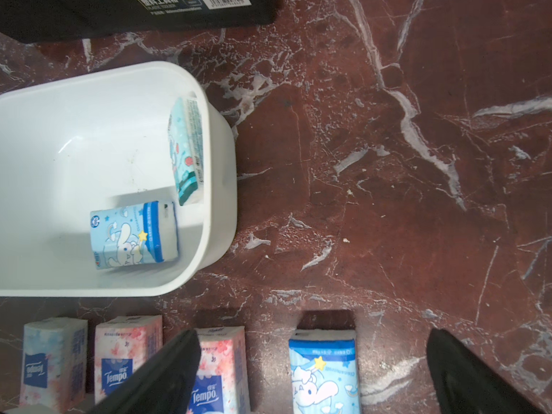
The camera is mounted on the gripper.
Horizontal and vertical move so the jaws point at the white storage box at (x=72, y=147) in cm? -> left 27 centimetres, up 2 centimetres
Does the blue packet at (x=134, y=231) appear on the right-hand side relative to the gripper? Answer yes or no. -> no
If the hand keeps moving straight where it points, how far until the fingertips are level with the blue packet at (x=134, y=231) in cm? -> 12 centimetres
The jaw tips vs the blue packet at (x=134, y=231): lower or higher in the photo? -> lower
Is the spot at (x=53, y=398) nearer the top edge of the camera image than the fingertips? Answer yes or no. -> no
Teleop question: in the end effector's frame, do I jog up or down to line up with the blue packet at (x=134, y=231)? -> down
